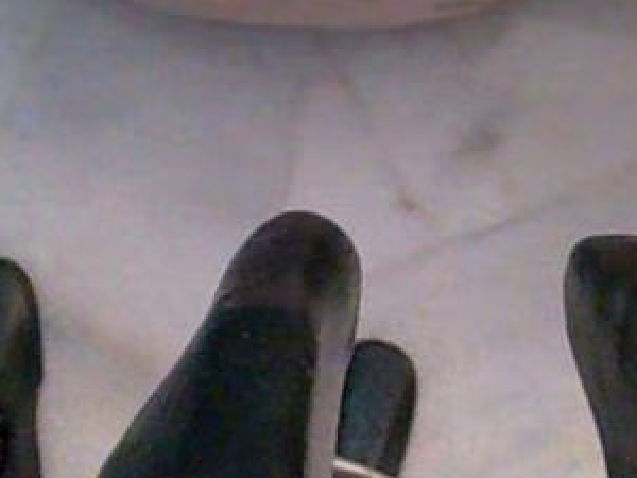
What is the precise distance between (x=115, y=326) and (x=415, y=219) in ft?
0.78

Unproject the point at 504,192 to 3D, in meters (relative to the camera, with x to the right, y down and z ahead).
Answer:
(0.139, -0.035, 0.642)

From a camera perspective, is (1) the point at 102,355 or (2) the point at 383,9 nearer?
(2) the point at 383,9

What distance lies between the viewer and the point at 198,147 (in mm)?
655

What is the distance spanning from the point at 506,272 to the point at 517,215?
0.04 meters

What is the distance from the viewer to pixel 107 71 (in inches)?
26.02

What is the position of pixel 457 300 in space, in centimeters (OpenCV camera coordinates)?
(10.4, 4.5, 64.0)

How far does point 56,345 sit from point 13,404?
5.5 cm

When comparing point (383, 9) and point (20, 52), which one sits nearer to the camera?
point (383, 9)

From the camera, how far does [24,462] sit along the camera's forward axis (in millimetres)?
626

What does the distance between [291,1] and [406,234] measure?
0.647ft

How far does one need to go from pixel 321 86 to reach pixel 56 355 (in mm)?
286

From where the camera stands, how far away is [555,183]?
25.21 inches

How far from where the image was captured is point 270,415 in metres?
0.06

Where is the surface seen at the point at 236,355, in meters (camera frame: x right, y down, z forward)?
(-0.006, 0.009, 0.067)

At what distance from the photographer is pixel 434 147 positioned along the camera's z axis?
64.6 cm

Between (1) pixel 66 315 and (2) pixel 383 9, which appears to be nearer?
(2) pixel 383 9

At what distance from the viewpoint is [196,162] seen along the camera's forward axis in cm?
65.5

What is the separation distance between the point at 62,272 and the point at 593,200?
40.3 centimetres

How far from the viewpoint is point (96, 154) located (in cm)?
65.9

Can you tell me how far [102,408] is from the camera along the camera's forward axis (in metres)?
0.65
